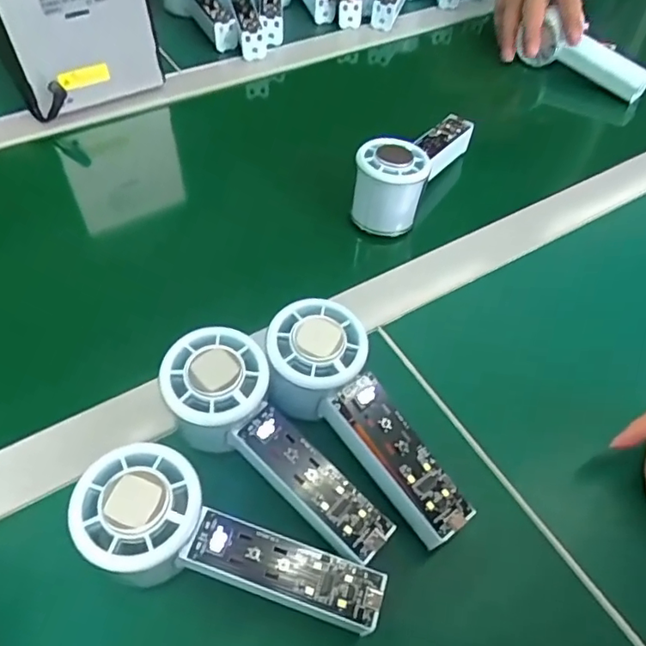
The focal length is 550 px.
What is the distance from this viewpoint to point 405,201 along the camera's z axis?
41.9cm

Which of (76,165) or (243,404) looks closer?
(243,404)

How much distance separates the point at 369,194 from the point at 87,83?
0.297 metres

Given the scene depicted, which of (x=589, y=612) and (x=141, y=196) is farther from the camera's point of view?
(x=141, y=196)

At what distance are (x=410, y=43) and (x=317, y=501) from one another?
0.627m

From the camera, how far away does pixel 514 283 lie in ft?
1.393

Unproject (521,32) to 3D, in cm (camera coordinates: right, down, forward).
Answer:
(23.5, -34.5, 64.3)

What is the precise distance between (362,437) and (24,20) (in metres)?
0.438

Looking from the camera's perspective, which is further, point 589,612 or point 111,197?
point 111,197

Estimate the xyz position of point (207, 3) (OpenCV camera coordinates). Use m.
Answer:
(-0.126, -0.351, 0.599)

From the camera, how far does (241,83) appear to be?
59.5 cm

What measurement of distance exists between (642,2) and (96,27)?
0.850 metres

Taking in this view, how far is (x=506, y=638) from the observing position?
286 millimetres

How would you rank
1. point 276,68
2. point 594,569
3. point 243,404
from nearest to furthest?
1. point 243,404
2. point 594,569
3. point 276,68

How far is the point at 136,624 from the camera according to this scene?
274 millimetres

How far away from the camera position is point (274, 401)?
0.332m

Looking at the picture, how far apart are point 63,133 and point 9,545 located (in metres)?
0.386

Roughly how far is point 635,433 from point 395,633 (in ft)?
0.565

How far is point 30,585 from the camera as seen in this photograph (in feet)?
0.931

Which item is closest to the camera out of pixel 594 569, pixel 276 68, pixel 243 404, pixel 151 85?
pixel 243 404

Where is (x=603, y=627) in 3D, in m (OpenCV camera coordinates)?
(0.146, 0.159, 0.284)

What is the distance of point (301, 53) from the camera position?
623 millimetres

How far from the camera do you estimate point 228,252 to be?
2.797ft
